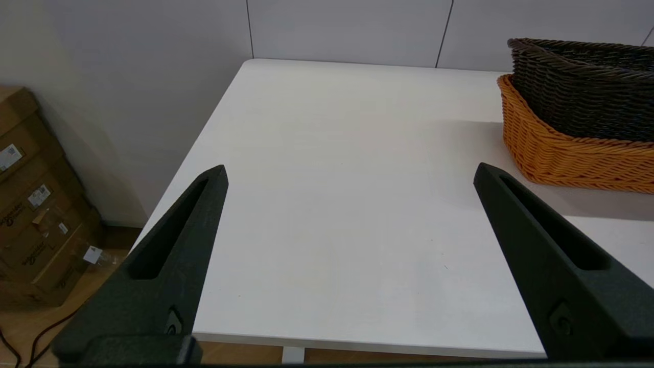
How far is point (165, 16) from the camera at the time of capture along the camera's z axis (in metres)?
0.651

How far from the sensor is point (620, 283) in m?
0.070

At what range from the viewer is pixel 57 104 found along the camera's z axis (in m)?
0.836

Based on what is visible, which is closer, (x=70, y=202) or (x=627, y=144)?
(x=627, y=144)

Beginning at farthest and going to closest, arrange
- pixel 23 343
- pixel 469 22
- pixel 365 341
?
1. pixel 23 343
2. pixel 469 22
3. pixel 365 341

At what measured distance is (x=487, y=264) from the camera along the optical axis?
1.108 feet

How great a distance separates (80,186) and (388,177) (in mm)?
1061

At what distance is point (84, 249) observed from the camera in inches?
42.68

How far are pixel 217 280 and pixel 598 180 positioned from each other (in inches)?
18.77

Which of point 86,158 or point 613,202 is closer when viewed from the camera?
point 613,202

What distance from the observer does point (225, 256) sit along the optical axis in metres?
0.331

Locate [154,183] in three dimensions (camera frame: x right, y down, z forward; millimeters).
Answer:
(-531, -15, 979)

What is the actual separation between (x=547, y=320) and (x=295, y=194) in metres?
0.334

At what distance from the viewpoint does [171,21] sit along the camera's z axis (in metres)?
0.656

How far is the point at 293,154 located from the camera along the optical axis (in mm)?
460

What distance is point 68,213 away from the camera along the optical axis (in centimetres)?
100.6

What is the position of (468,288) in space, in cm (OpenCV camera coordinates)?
(13.2, 9.6, 31.7)

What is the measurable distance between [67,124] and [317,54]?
0.714m

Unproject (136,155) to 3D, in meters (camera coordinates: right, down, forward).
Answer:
(-0.542, -0.091, 0.909)

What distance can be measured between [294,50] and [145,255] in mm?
686

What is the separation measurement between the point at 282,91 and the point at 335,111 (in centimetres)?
11.4

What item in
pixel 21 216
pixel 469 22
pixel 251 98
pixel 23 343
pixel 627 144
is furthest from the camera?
pixel 23 343
